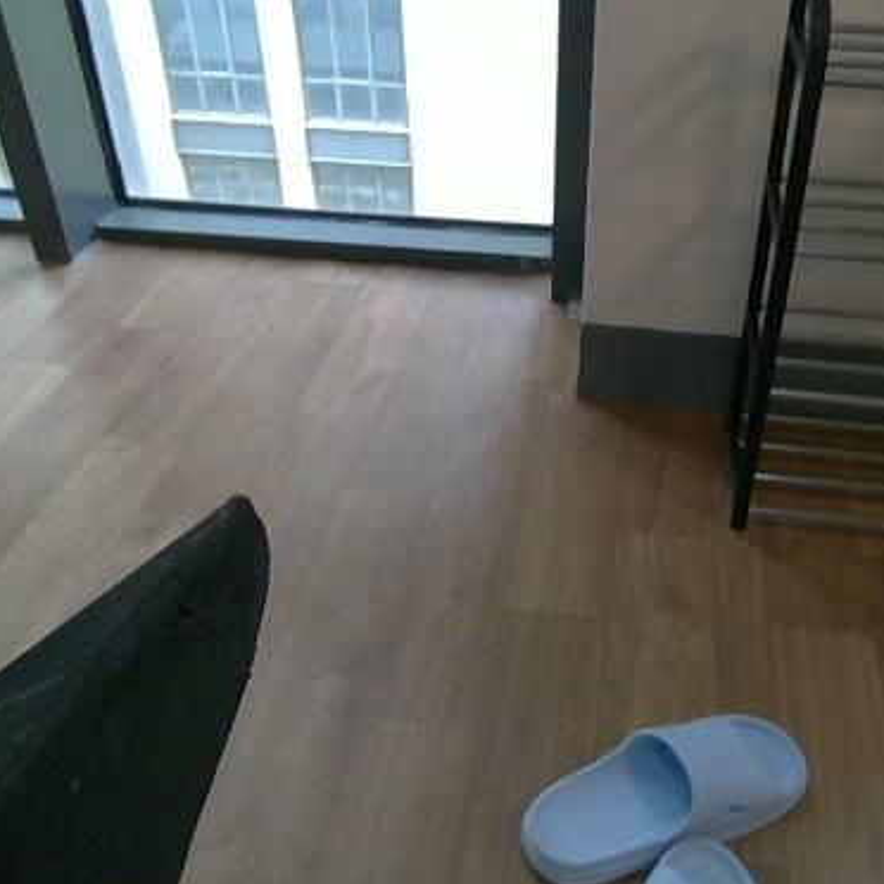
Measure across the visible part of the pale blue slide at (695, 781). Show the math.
Physical size ~ 20.9 cm
Edges: (524, 839), (797, 748)
Size in the image = sqrt((797 - 524)**2 + (839 - 748)**2) = 288 px
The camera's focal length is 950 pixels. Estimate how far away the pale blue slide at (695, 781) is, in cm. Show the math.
Distance from the camera = focal length * physical size / size in the image = 950 * 20.9 / 288 = 68.9 cm
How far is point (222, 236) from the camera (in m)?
1.44
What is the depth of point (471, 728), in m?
0.74
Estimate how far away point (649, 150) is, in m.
0.96
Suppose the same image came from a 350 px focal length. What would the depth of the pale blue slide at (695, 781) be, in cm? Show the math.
Distance from the camera = focal length * physical size / size in the image = 350 * 20.9 / 288 = 25.4 cm
